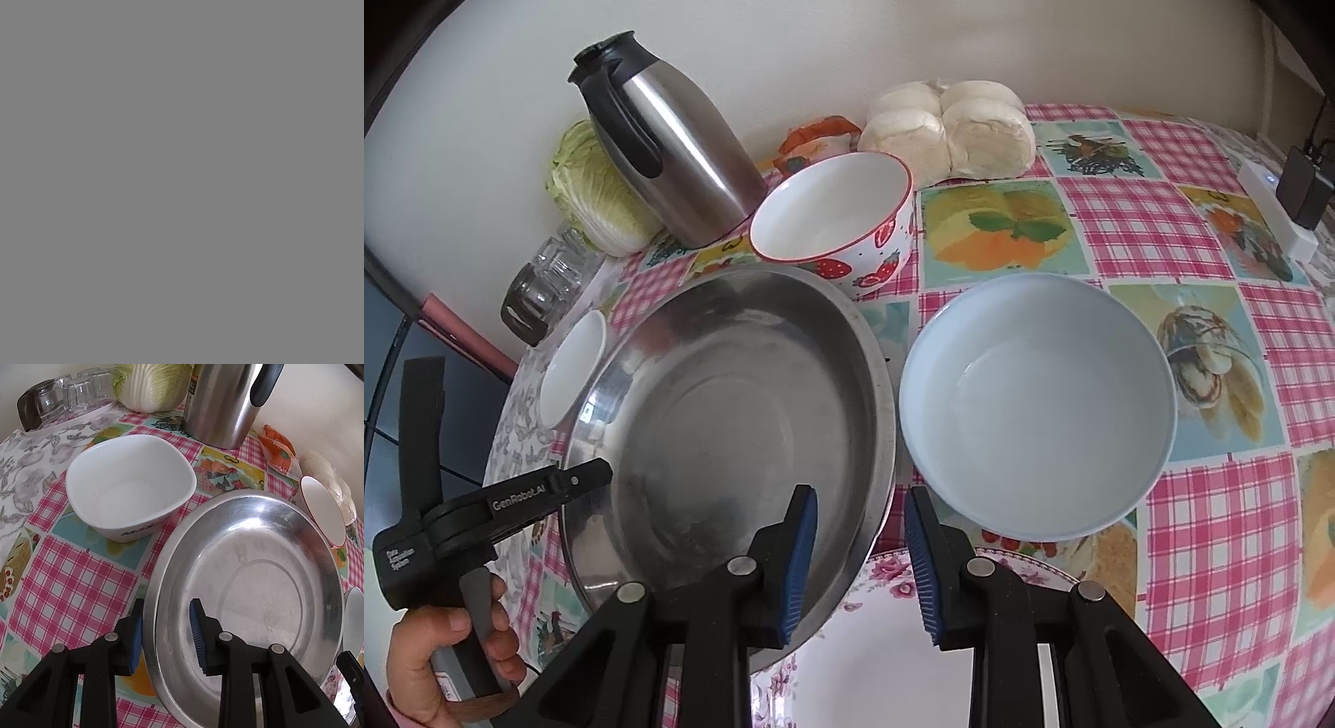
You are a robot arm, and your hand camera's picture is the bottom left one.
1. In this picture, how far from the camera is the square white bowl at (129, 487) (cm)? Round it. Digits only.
20
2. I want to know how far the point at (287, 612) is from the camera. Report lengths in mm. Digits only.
153
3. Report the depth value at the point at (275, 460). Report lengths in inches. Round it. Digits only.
10
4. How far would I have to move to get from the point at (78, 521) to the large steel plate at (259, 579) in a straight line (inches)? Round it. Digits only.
8
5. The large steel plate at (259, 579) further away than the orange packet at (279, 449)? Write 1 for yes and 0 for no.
0
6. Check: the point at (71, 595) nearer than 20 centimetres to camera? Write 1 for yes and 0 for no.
1
